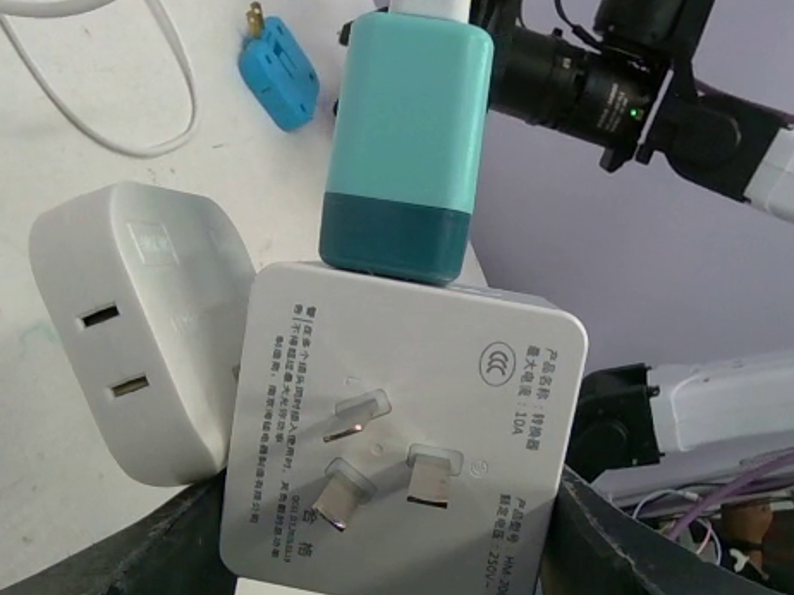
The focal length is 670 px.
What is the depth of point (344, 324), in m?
0.116
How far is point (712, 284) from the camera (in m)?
0.777
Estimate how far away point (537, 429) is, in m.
0.116
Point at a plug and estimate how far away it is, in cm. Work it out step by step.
Location: (141, 269)
Edges: (109, 188), (223, 467)
Size in the image = √((223 - 109)² + (467 - 188)²) = 301 px
Physical size ≈ 5.1 cm
Distance from the camera = focal length · physical size / size in the image = 670 · 5.1 / 301 = 11.4 cm
